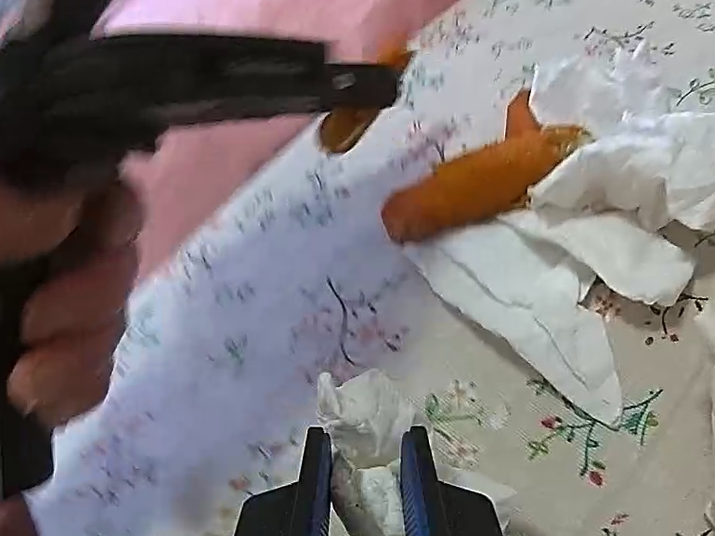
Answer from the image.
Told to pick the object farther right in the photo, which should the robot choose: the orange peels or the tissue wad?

The orange peels.

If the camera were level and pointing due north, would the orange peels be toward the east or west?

East.

